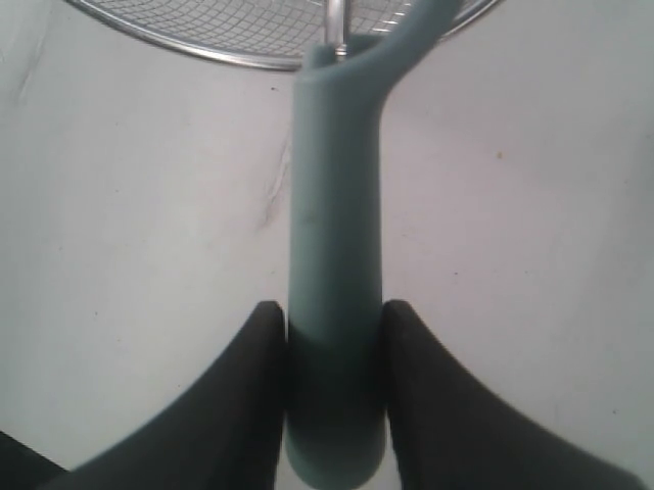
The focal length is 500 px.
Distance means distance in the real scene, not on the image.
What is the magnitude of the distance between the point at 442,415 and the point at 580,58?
218mm

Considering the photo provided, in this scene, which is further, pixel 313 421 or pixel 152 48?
pixel 152 48

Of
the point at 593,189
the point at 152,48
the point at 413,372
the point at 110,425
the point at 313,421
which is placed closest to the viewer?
the point at 413,372

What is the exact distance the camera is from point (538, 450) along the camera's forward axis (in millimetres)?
63

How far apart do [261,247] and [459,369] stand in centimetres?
20.5

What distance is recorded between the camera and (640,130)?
9.15 inches

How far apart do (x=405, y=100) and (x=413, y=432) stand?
0.20 meters

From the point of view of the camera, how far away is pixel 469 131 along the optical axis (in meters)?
0.25

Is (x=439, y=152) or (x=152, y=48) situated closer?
(x=439, y=152)

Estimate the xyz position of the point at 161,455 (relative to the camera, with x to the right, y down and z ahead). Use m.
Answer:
(-0.020, 0.029, 0.063)

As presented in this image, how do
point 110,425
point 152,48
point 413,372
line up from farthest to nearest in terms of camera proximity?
point 110,425
point 152,48
point 413,372

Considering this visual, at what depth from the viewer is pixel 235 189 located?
0.28 m

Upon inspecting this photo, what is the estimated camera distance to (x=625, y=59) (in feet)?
0.76

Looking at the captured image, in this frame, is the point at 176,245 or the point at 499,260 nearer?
the point at 499,260

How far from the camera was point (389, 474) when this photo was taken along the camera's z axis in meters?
0.27

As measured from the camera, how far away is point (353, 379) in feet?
0.35

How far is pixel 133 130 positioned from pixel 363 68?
0.735ft

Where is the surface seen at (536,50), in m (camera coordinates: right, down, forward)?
(0.100, -0.082, 0.240)

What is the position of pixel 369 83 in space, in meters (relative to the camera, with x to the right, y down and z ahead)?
(0.009, -0.030, 0.107)

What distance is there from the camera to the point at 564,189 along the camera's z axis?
0.24 metres

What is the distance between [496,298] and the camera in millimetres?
254

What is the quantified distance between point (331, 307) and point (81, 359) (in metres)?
0.27

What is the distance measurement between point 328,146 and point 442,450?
0.06m
